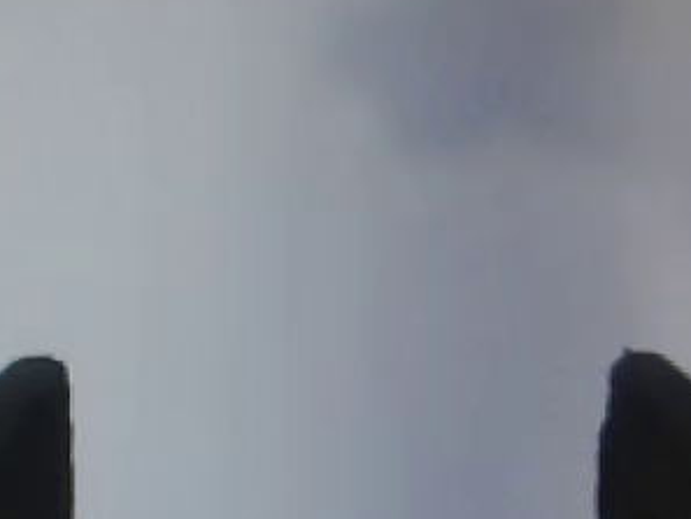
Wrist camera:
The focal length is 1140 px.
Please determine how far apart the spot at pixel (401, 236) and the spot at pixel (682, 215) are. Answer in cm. 8.2
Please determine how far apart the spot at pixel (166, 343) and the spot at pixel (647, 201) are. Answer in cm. 14.1
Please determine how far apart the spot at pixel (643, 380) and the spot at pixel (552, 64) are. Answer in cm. 22.4
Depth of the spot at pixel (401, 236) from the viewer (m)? 0.319
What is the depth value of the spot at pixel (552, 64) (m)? 0.324
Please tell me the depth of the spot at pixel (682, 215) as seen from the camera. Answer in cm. 33.2
